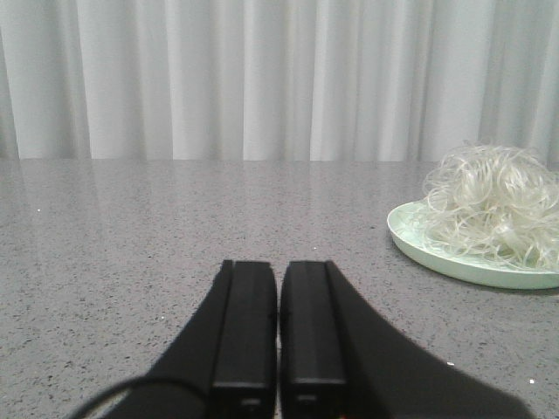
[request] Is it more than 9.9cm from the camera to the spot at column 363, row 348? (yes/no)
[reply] no
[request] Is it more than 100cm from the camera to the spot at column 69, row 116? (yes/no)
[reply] no
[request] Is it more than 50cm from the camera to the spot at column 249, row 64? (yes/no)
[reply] yes
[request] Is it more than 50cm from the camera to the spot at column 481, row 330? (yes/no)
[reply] no
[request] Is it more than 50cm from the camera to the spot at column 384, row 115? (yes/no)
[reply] yes
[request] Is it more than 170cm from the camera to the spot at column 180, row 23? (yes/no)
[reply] no
